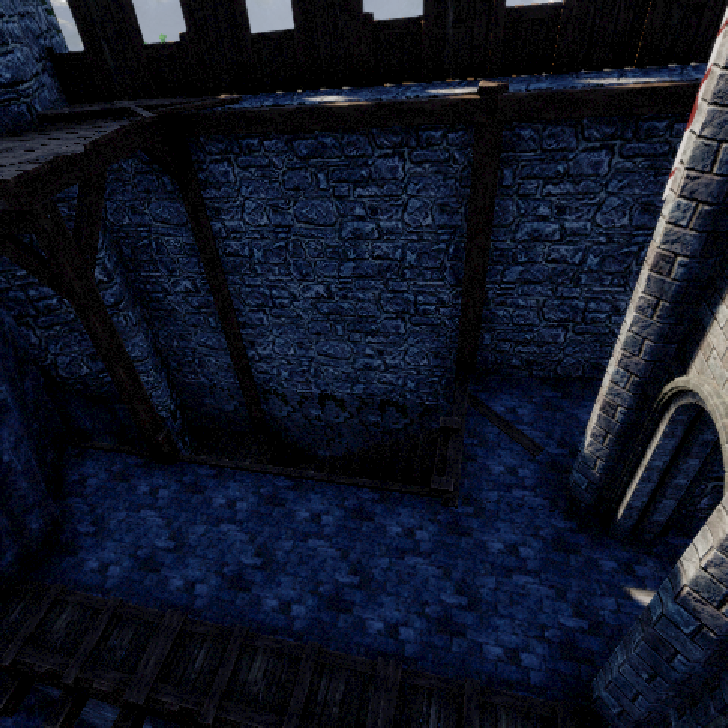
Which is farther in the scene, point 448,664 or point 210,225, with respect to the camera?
point 210,225

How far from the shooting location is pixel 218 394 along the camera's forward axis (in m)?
12.3

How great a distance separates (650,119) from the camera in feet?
23.2

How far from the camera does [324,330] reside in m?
10.4

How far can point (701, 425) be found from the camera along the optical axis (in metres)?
5.52

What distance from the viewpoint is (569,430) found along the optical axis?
8708 mm

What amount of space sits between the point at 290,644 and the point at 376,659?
112cm

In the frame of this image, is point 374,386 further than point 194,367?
No

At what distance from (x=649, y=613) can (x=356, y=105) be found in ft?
24.2

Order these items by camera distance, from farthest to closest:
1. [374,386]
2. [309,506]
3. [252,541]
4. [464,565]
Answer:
[374,386] > [309,506] > [252,541] > [464,565]

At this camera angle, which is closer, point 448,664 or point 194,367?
point 448,664

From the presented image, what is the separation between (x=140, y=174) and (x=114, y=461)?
538cm

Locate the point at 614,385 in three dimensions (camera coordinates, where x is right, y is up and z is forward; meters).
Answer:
(3.03, -0.28, 6.00)

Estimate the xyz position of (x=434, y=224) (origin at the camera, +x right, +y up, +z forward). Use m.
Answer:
(1.17, 2.34, 8.51)

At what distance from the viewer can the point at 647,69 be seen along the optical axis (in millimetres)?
7377

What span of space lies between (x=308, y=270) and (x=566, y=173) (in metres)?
4.66

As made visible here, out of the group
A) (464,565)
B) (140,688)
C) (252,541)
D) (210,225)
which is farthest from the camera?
(210,225)

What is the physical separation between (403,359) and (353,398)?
174 cm

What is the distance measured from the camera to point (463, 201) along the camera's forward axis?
8.20m

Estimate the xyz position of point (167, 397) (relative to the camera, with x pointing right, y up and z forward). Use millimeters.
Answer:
(-4691, -812, 11155)

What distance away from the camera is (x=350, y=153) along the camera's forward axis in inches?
319

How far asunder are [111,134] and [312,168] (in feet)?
10.0

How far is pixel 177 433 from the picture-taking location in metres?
11.7
